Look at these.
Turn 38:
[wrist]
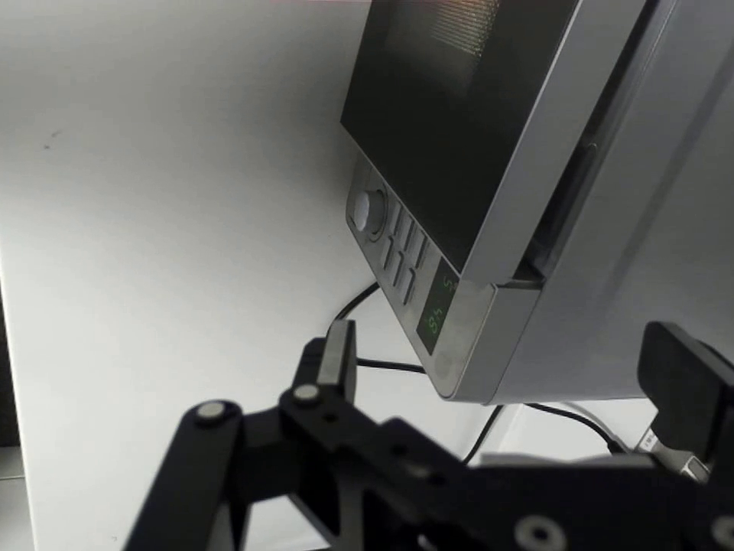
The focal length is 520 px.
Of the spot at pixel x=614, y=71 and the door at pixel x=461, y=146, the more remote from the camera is the door at pixel x=461, y=146.
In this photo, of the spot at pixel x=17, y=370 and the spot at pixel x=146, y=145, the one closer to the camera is the spot at pixel x=146, y=145.
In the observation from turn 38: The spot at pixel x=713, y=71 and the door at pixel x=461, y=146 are 4.2 inches apart.
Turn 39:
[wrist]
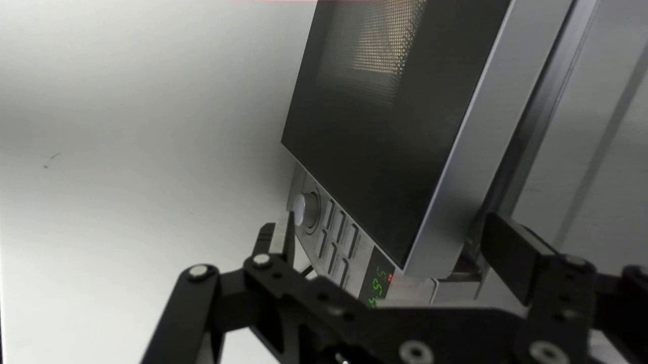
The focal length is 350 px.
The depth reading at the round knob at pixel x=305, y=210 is 11.9 inches.
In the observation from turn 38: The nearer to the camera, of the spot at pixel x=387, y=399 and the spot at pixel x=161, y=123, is the spot at pixel x=161, y=123.
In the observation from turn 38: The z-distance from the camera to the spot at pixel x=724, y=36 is 7.8 inches.
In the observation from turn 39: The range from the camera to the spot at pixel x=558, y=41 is 5.6 inches.
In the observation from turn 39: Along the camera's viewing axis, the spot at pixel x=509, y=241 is 5.2 inches out.
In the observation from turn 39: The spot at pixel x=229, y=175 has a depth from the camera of 14.6 inches.
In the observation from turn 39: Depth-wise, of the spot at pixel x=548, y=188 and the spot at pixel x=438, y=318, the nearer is the spot at pixel x=438, y=318.
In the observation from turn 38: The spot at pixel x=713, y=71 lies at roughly 8.1 inches from the camera.
